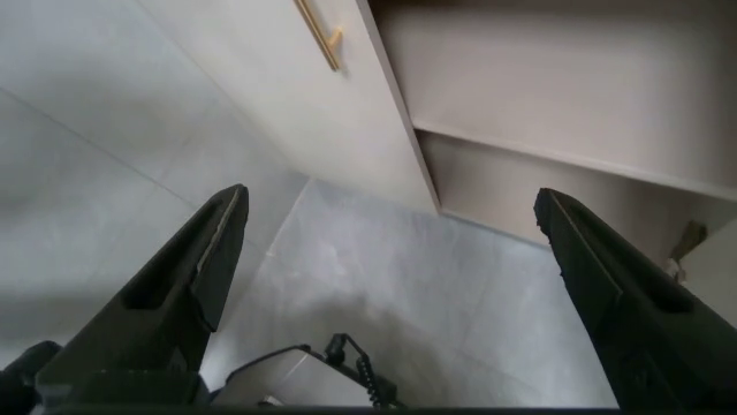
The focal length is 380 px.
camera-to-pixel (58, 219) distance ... 618mm
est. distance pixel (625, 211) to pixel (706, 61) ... 304mm
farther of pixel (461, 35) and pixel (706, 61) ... pixel (461, 35)
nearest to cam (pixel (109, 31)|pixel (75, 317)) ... pixel (109, 31)
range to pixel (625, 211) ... 665mm
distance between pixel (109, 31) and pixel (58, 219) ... 315mm
